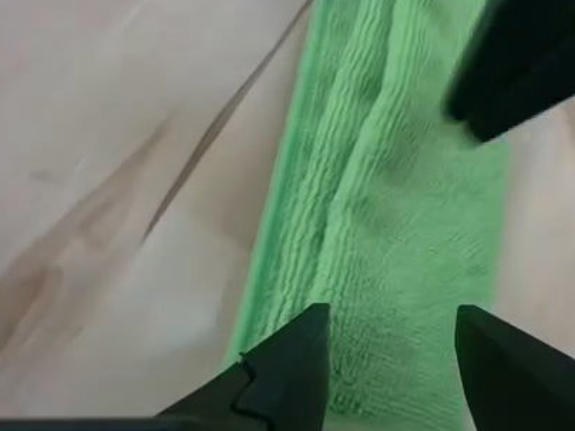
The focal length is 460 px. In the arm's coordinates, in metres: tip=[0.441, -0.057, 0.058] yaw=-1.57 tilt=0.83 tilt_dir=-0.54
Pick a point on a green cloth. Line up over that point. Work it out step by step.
Green cloth: at (375, 246)
Spot straight below the gripper: (340, 338)
Offset right in the picture ≈ 0.012 m
Offset up in the picture ≈ 0.029 m
Picture right, in the arm's axes = (cos(yaw), sin(yaw)) = (cos(-1.57), sin(-1.57)) = (0.001, -1.000)
Picture up, in the arm's axes = (-sin(yaw), cos(yaw)) = (1.000, 0.001)
Move = offset right * picture right + offset up * picture up = 0.012 * (0.001, -1.000) + 0.029 * (1.000, 0.001) = (0.029, -0.012) m
New position = tip + move = (0.441, -0.057) + (0.029, -0.012) = (0.470, -0.069) m
Distance to move = sqrt(0.029^2 + (-0.012)^2) = 0.031 m
Lined up before moving (within 0.02 m)? 0.031 >= 0.02, so no
